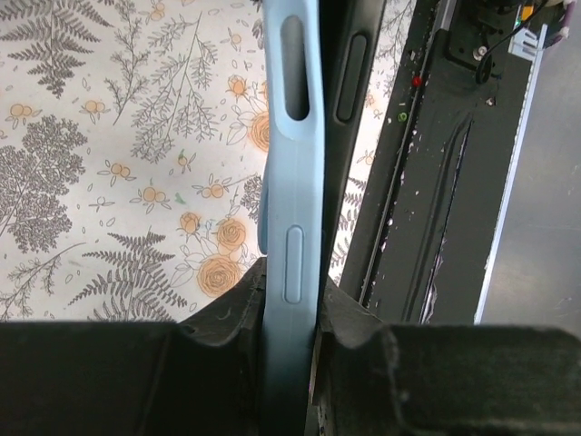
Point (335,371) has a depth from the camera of 2.4 inches.
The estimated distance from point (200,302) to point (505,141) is 14.4 inches.
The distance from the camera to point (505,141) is 15.3 inches.
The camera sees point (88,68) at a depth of 12.5 inches.
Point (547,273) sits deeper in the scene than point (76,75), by 2.9 inches.
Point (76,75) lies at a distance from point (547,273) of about 20.5 inches.
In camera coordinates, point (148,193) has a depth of 12.6 inches.
